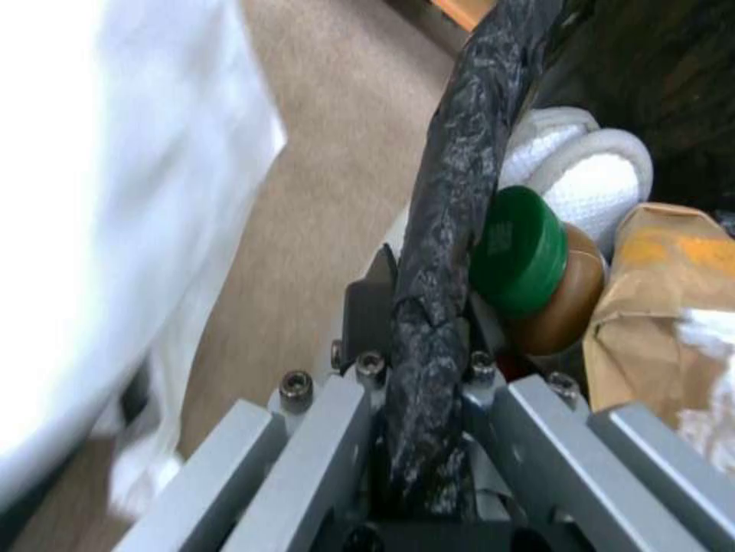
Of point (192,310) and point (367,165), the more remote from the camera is point (367,165).
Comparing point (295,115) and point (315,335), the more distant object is point (295,115).
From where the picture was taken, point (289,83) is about 69.4 centimetres away.
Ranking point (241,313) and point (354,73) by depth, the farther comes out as point (354,73).
